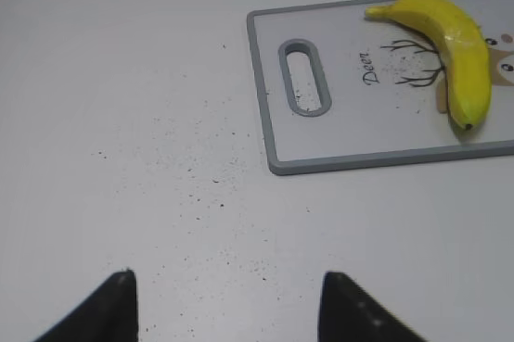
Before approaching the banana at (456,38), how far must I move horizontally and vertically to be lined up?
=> right by 21.4 centimeters, up by 5.1 centimeters
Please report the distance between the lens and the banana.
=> 42.2 centimeters
